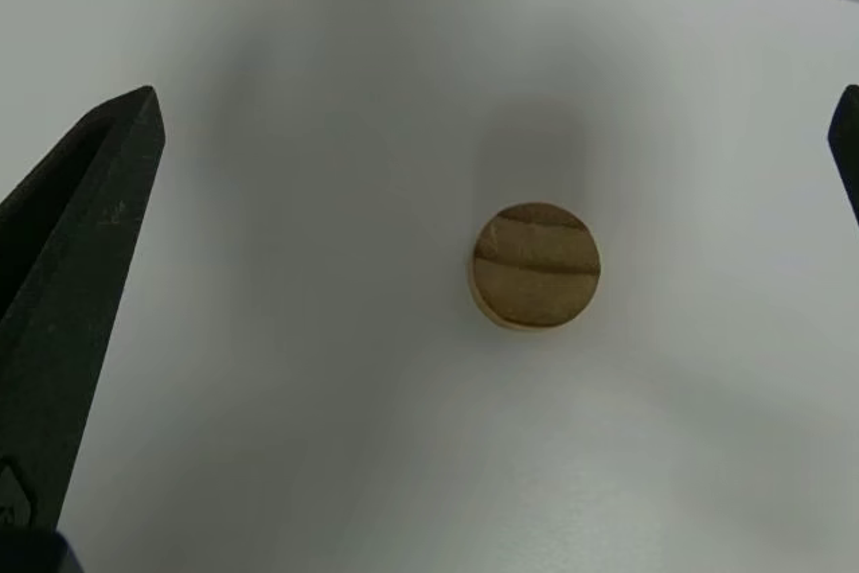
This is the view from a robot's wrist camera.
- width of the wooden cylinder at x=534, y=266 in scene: 3.5cm
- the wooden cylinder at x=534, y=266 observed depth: 23.7cm
